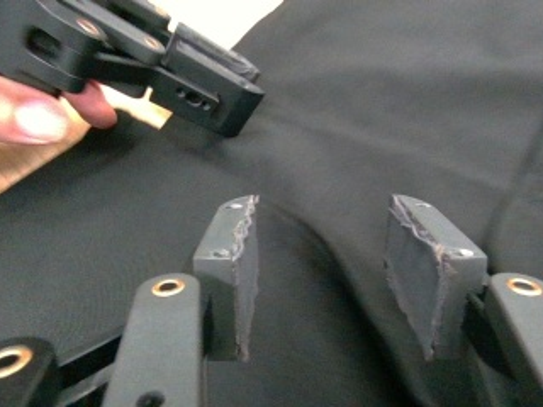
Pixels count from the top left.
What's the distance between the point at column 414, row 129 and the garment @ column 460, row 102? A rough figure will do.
0.03 m.
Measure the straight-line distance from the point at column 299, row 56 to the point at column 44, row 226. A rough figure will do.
0.15 m.
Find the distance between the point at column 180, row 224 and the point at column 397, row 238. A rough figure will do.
0.09 m.
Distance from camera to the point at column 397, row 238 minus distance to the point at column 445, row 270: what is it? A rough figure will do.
0.02 m.
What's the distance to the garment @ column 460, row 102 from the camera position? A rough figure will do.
0.16 m.
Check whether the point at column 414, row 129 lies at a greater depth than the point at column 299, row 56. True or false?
False.
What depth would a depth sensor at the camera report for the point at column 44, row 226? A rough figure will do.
0.16 m.
